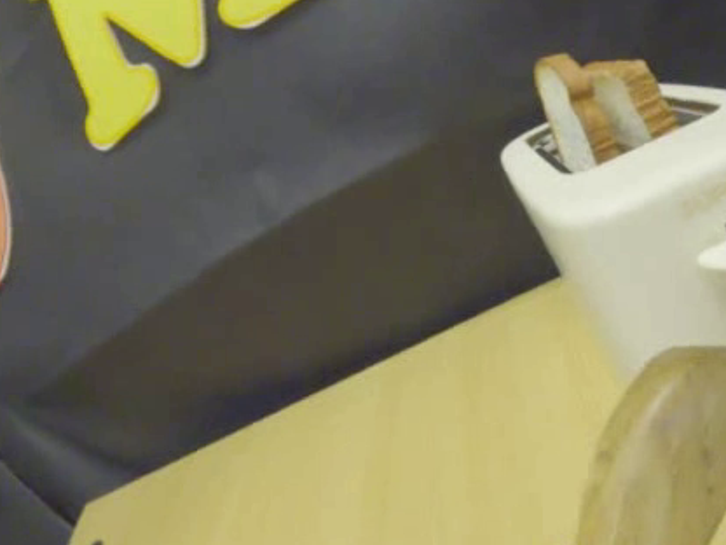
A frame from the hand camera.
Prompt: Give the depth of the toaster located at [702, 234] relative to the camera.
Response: 197 mm

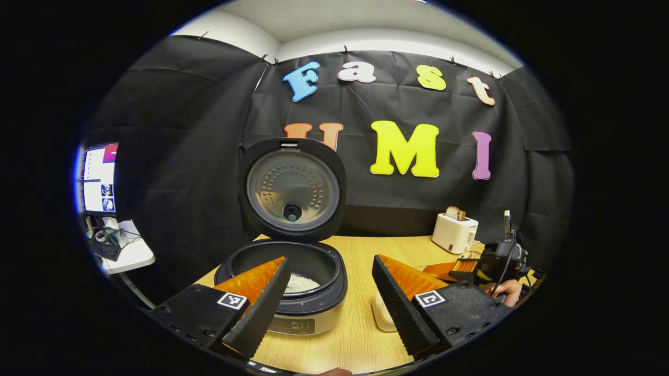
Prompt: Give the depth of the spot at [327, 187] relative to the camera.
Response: 307 mm

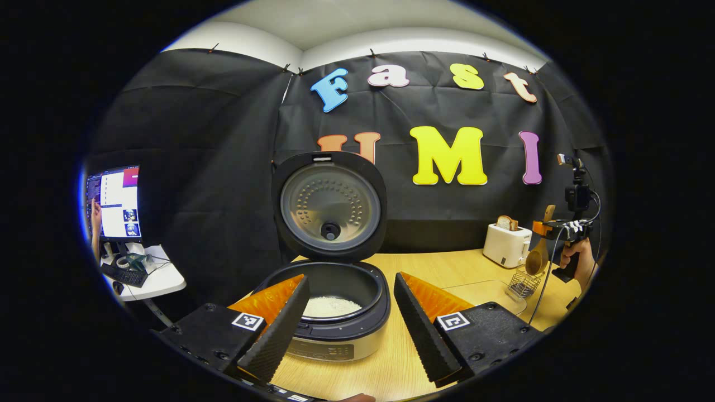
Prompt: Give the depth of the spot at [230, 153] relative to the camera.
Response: 675 mm

